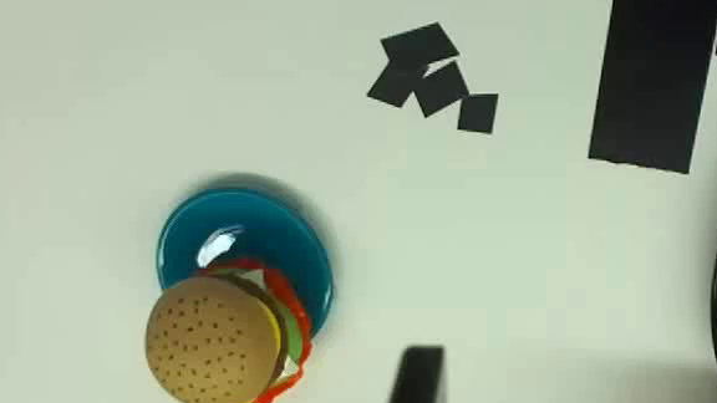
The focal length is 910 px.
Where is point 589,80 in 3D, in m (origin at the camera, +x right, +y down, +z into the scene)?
(0.113, -0.060, 0.441)

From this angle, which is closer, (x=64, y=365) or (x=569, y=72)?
(x=569, y=72)

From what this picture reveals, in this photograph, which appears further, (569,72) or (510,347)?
(510,347)

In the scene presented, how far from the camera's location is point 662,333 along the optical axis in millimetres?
460

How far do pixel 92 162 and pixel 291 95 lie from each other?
0.403 ft

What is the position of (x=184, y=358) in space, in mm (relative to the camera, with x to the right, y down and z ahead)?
(-85, 79, 473)

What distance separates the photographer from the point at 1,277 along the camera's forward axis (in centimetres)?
57.2

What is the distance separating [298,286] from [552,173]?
15.1 cm

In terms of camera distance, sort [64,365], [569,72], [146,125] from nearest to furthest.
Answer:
1. [569,72]
2. [146,125]
3. [64,365]

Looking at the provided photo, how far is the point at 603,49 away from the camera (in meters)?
0.44

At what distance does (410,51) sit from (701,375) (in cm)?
22.7

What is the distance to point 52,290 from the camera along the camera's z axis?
564mm

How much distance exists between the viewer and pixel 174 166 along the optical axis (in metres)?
0.52

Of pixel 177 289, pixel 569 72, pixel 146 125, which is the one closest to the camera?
pixel 569 72

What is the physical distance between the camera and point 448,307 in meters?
0.49

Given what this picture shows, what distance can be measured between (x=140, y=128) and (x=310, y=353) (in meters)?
0.15

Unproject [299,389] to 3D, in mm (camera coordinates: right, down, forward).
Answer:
(-33, 109, 533)

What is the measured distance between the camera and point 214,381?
18.43 inches

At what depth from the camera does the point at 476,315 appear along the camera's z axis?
19.28 inches

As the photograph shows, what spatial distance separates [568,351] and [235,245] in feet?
0.62

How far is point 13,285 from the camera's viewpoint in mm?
571

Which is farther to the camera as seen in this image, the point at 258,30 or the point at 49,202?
the point at 49,202

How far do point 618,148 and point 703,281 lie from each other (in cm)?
8.3
